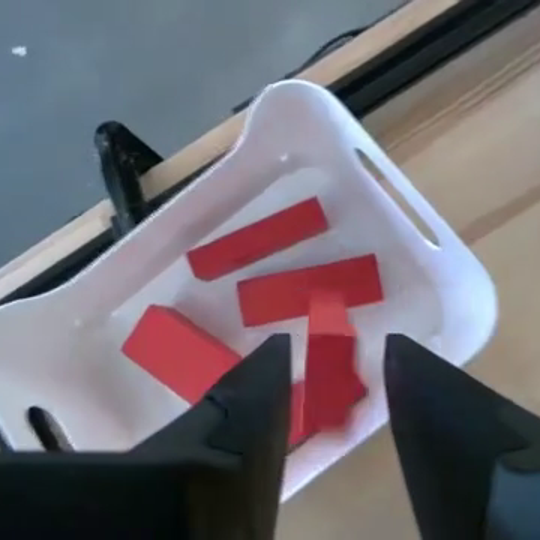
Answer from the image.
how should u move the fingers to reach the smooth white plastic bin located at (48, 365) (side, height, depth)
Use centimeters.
13.7 cm to the left / 7.1 cm down / 11.6 cm forward
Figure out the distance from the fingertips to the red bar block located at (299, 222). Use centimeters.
Approximately 17.2 cm
